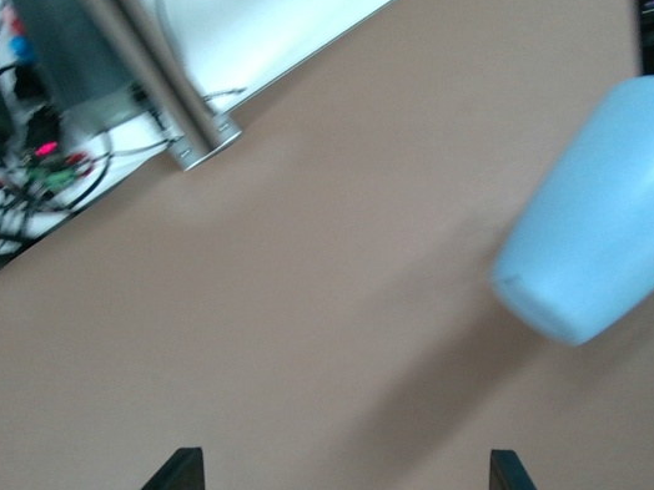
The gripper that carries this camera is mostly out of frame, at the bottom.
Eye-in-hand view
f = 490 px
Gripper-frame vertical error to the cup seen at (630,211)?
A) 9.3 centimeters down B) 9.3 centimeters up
B
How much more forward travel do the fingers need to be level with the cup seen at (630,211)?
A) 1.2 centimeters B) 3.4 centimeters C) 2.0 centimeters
B
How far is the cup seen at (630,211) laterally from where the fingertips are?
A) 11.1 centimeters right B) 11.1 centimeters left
A
